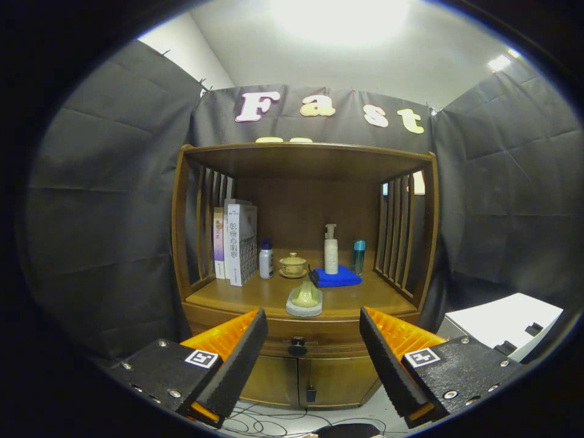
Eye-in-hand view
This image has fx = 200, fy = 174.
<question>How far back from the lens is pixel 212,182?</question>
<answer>about 53.8 centimeters</answer>
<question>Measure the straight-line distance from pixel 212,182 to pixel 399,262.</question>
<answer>about 58.8 centimeters</answer>
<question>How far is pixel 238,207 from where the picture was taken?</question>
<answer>about 50.0 centimeters</answer>
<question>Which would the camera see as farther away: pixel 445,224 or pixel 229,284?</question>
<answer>pixel 445,224</answer>
